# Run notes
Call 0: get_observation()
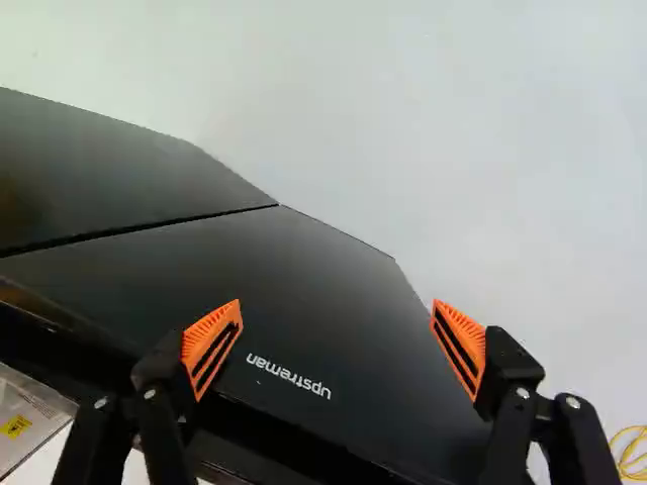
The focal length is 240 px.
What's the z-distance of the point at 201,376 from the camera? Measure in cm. 13.1
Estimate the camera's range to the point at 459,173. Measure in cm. 82.5
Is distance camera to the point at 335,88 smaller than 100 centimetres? yes
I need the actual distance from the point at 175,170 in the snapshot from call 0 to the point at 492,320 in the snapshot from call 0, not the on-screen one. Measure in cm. 113.3
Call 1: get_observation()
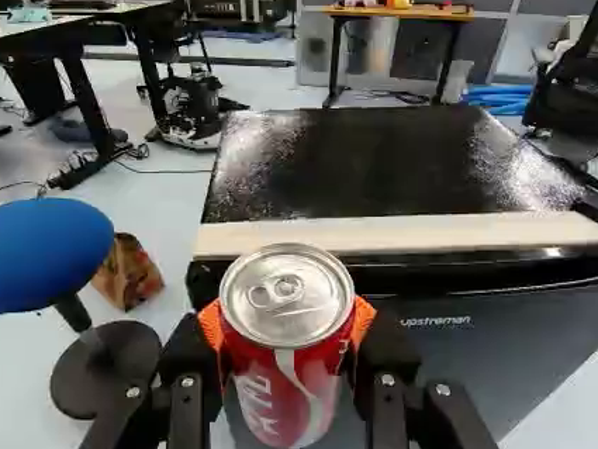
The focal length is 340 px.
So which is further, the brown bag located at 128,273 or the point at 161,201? point at 161,201
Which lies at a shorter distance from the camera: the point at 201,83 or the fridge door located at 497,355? fridge door located at 497,355
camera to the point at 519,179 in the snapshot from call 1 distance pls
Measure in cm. 43.5
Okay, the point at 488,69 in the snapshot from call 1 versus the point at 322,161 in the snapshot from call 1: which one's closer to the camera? point at 322,161 in the snapshot from call 1
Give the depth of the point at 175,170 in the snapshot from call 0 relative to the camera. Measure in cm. 52.2
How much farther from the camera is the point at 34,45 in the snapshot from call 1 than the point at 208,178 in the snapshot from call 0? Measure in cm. 74.5
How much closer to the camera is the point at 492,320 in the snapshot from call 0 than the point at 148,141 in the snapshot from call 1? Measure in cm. 147.1
